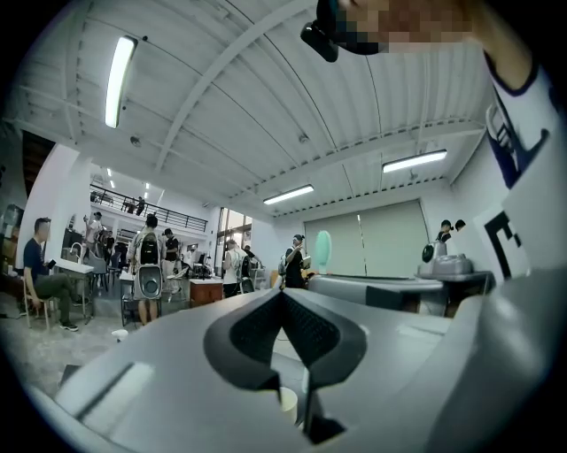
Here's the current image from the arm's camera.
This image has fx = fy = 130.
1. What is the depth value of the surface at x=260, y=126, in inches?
61.1 in
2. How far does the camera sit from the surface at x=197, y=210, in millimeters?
5690 mm
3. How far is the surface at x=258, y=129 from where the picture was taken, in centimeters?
161.0 cm
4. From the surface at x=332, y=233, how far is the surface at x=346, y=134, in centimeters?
277.6 cm
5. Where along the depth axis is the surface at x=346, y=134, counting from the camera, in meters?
1.628 m
